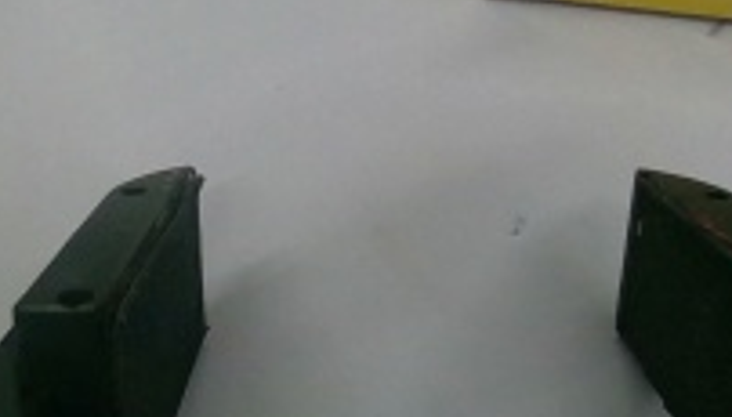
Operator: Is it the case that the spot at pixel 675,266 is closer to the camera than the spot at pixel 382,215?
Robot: yes
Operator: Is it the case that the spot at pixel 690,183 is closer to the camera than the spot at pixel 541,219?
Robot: yes
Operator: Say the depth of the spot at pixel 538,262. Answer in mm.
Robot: roughly 114 mm
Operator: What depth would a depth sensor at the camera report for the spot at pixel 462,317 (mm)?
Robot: roughly 109 mm
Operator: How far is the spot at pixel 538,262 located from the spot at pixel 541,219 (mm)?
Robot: roughly 7 mm
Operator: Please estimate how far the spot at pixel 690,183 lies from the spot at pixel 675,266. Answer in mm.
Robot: roughly 11 mm
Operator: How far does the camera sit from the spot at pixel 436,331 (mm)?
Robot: roughly 108 mm
